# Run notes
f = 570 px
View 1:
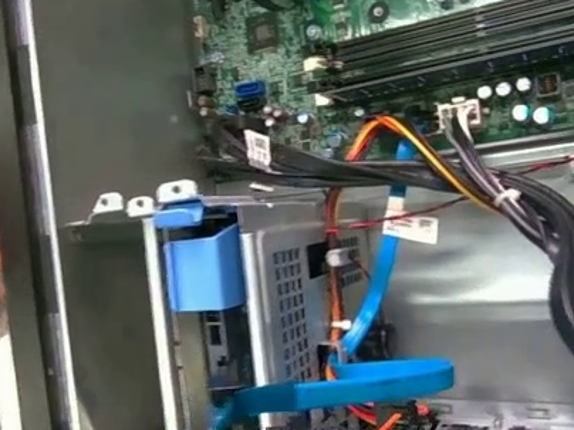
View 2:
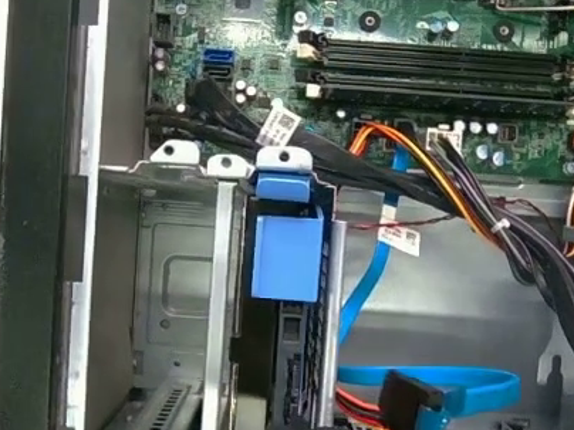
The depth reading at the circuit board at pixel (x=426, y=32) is 32.1 cm.
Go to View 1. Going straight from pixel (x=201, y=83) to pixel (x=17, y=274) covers 18.2 cm.
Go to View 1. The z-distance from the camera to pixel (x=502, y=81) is 28.2 cm.
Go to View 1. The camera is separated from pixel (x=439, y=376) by 18.0 cm.
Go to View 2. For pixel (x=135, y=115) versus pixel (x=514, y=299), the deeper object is pixel (x=514, y=299).
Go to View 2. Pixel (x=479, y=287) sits 33.9 cm from the camera.
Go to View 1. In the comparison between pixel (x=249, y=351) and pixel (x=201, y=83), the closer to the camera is pixel (x=249, y=351).
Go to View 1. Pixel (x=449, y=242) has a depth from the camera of 32.1 cm.
